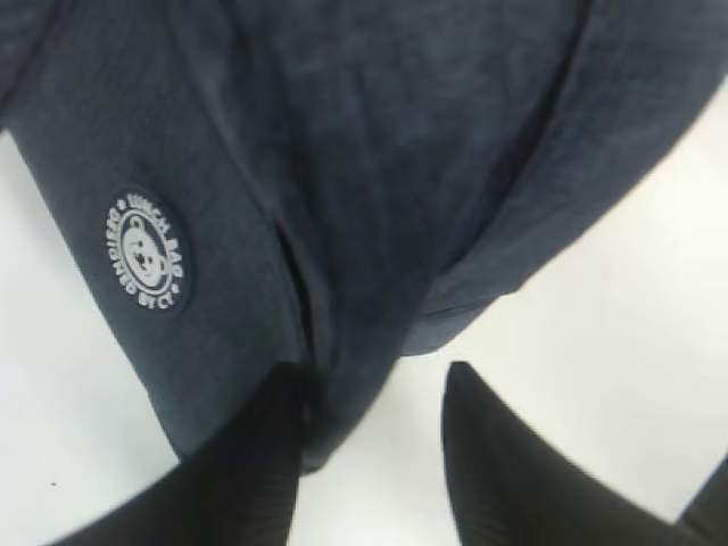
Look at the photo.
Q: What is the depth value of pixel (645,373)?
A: around 26.3 centimetres
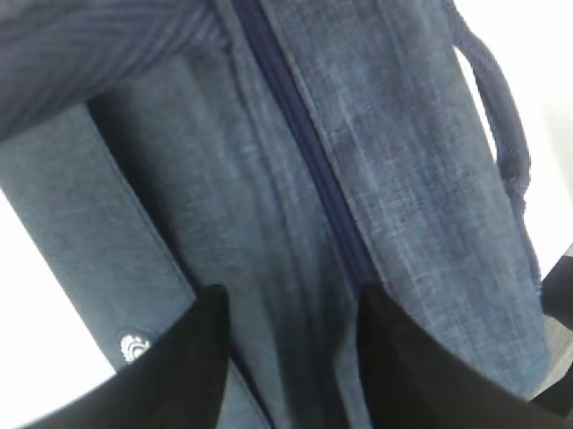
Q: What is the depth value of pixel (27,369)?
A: around 22.7 centimetres
